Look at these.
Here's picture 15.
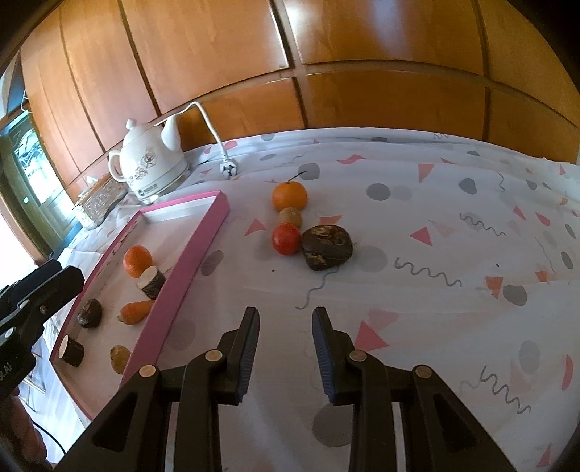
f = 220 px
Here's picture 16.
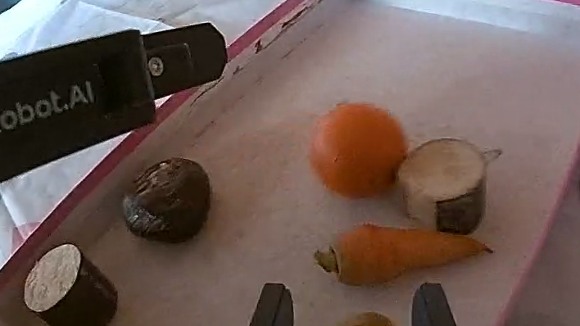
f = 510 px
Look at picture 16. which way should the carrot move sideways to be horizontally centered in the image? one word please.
left
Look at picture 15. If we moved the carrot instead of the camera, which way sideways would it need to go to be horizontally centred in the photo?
right
